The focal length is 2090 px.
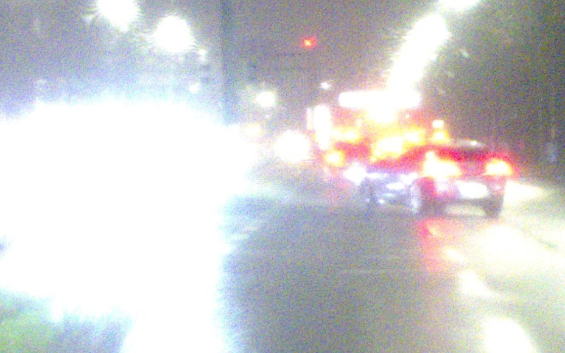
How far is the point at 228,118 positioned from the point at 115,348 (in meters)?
27.0

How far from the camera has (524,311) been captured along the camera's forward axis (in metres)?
18.4

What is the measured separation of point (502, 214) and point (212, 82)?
651 centimetres

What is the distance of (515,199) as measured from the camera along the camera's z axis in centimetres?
4091

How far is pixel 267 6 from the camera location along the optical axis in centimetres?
4229

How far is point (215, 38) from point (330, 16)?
2358mm

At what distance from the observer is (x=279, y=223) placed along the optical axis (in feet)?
139

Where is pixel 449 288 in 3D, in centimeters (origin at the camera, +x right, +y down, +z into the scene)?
(169, 112, 2109)

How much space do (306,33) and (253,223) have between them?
3.97 m

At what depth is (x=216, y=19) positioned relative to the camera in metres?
42.3

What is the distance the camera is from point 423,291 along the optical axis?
67.7 ft

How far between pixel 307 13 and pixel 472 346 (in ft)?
88.3

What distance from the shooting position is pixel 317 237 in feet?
139

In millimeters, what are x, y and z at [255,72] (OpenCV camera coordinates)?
(-545, -2095, 42342)

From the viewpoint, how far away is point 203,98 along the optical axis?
42.4m

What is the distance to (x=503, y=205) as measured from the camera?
40.7 metres

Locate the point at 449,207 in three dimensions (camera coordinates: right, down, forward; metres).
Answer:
(3.29, 0.60, 40.93)
